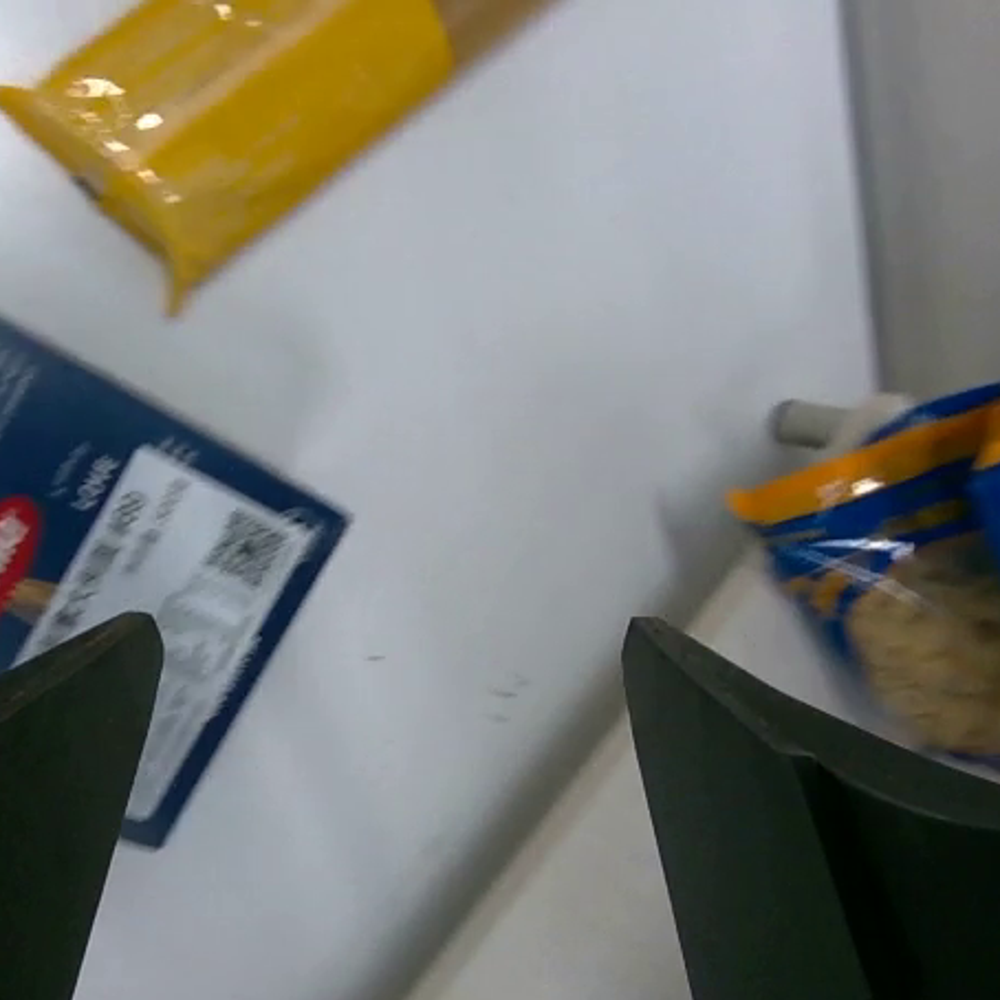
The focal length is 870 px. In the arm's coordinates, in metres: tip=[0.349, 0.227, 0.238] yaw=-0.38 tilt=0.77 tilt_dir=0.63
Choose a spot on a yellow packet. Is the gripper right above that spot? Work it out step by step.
Yellow packet: pixel (199, 115)
Going straight down, the gripper lands at: (194, 483)
Gap right in the picture ≈ 0.019 m
Gap up in the picture ≈ 0.120 m
Picture right, in the arm's axes = (cos(yaw), sin(yaw)) = (cos(-0.38), sin(-0.38)) = (0.929, -0.371)
Picture up, in the arm's axes = (-sin(yaw), cos(yaw)) = (0.371, 0.929)
Move = gap right × picture right + gap up × picture up = 0.019 × (0.929, -0.371) + 0.120 × (0.371, 0.929) = (0.062, 0.104) m
New position = tip + move = (0.349, 0.227) + (0.062, 0.104) = (0.411, 0.331) m
Distance to move = √(0.062² + 0.104²) = 0.121 m
Lined up (within 0.02 m)? 0.121 ≥ 0.02, so no
